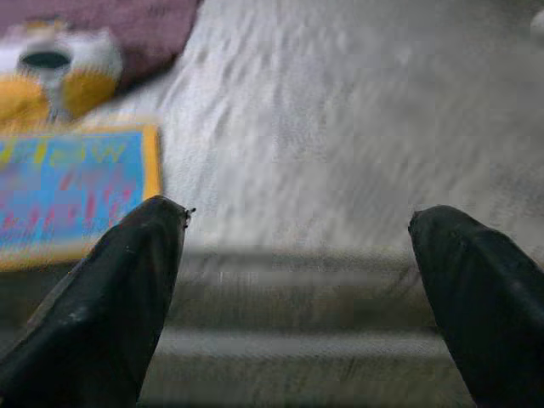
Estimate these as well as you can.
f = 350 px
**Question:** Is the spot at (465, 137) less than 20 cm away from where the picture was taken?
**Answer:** No.

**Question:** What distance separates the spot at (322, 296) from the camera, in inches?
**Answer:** 9.9 in.

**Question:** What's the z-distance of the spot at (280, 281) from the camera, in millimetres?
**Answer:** 249 mm.

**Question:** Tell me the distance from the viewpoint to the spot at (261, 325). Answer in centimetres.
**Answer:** 26.0 cm.

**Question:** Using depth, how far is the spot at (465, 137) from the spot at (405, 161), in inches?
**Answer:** 4.0 in.

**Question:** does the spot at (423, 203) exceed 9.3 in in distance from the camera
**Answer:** Yes.

